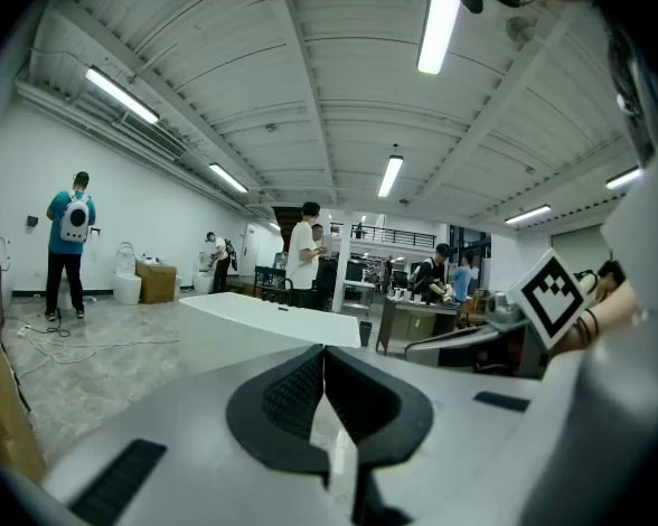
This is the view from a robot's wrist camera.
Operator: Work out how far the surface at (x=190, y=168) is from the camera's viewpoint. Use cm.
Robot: 290.5 centimetres
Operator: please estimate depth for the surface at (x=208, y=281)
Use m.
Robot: 3.560 metres
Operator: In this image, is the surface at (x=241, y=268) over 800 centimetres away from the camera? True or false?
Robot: false
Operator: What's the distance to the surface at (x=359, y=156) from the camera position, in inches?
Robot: 97.7 inches
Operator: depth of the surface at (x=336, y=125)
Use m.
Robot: 1.887 metres
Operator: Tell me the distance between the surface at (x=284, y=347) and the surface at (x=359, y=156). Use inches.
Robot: 112.0 inches
